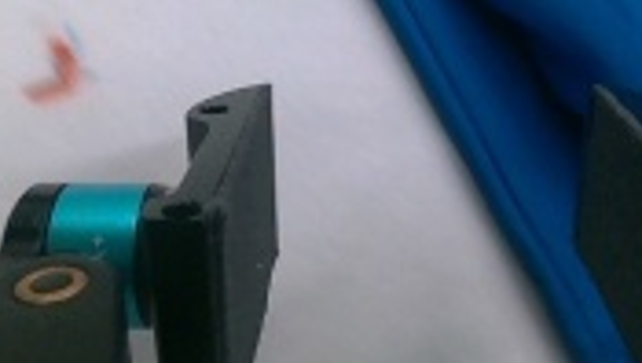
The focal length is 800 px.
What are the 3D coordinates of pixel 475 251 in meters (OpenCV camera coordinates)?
(0.026, 0.012, 0.133)

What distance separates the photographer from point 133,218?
82mm

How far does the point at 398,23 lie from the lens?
142 mm

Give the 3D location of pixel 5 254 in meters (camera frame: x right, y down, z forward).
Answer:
(-0.032, 0.007, 0.083)

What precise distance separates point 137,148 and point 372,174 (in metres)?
0.037

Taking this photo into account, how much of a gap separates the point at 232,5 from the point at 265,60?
0.012 m

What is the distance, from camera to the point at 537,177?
0.139m

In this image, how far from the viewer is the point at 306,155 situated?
128 millimetres

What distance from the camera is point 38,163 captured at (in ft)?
0.378

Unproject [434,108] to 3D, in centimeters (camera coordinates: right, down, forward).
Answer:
(2.0, -1.3, 13.9)

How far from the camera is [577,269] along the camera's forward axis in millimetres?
134

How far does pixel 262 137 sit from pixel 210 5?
0.044m

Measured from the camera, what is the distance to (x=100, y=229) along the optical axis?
82mm

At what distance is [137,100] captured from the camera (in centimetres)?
12.4

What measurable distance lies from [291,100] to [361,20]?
0.89 inches

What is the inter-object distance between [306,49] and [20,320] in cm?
8.0

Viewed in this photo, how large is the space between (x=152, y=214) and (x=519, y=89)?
89 millimetres

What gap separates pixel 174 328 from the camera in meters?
0.078
